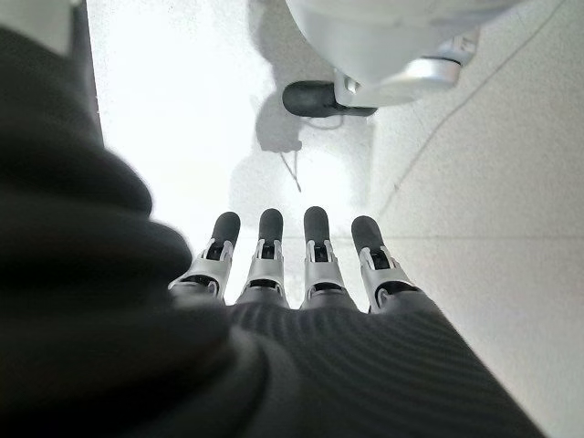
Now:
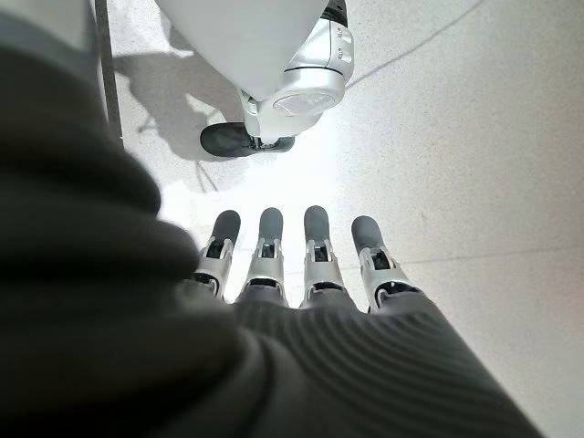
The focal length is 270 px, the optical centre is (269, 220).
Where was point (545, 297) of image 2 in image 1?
[552, 295]
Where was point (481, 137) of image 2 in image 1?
[476, 94]
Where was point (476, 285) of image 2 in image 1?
[458, 270]
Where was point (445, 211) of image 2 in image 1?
[423, 182]
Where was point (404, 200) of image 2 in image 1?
[373, 168]
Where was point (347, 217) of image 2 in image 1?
[307, 184]
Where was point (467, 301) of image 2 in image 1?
[445, 287]
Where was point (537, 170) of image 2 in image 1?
[554, 137]
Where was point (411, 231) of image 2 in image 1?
[379, 203]
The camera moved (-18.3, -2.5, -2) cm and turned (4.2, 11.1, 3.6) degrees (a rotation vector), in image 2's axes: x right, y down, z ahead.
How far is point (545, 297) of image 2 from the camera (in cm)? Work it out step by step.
Same point in image 1: (552, 295)
Lens distortion: too large to triangulate
Depth by eye ≈ 57.8 cm
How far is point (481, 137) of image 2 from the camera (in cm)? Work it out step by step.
Same point in image 1: (476, 94)
Lens distortion: small
Without the rotation = (476, 94) rotated by (-4.2, -11.1, -3.6) degrees = (392, 120)
Parallax in x = 392 − 481 = -89 px
Pixels from centre = 392 − 269 = 123 px
Depth = (focal length × move right − pixels from centre × move ahead) / parallax = (270 × (-18.3) − 123 × (-2)) / (-89) = (-4941 − (-246)) / (-89) = -4695 / (-89) = 52.8 cm
